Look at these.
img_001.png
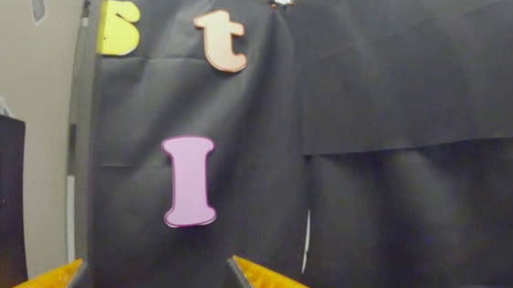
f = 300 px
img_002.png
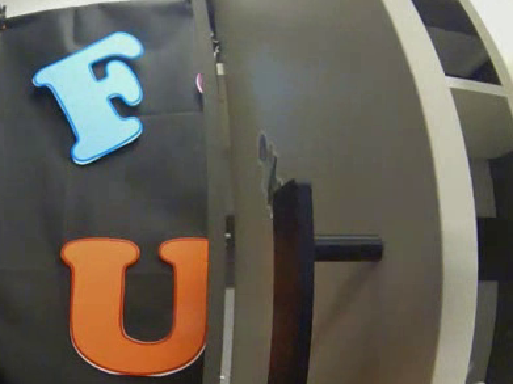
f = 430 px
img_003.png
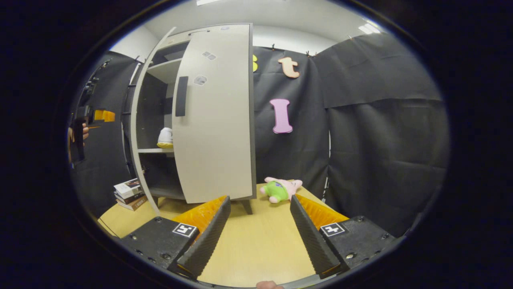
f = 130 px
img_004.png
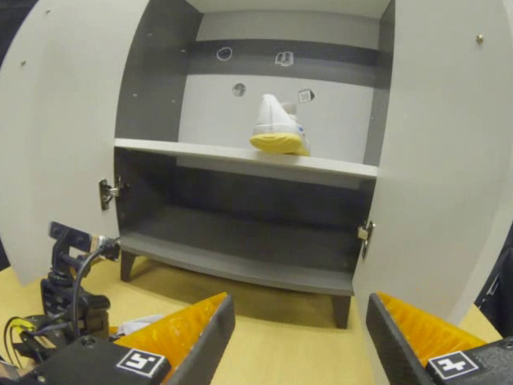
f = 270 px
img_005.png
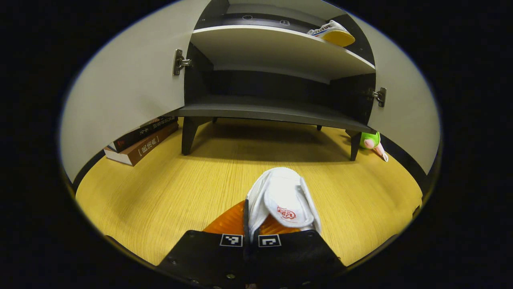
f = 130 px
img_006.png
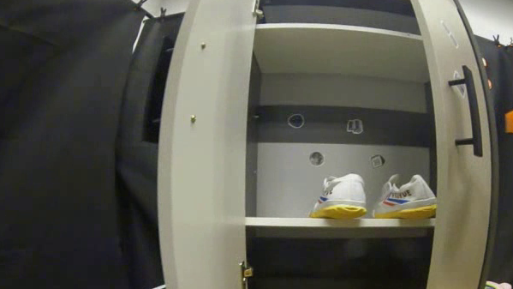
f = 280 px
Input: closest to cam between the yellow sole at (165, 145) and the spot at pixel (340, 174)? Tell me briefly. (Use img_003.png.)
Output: The yellow sole at (165, 145), it seems.
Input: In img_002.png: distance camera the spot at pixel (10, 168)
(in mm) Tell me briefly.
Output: I'd estimate 776 millimetres.
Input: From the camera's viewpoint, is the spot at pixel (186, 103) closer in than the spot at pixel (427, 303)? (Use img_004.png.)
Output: Nope.
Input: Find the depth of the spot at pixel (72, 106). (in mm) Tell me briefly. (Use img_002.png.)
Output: 872 millimetres.
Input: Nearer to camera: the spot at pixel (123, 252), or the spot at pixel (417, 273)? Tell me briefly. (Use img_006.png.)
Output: The spot at pixel (417, 273) sits closer.
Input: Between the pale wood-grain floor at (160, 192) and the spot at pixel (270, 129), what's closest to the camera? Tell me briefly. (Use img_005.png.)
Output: I'd say the pale wood-grain floor at (160, 192).
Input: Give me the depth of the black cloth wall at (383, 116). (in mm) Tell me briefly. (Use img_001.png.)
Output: Maybe 830 millimetres.
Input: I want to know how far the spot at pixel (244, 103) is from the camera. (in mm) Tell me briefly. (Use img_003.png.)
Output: About 415 millimetres.
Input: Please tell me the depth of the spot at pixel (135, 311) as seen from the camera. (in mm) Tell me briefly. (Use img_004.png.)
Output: I'd say 408 millimetres.
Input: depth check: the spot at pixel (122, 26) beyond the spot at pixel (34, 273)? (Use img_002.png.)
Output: Yep.
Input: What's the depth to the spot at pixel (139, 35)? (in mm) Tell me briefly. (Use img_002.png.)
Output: I'd say 944 millimetres.
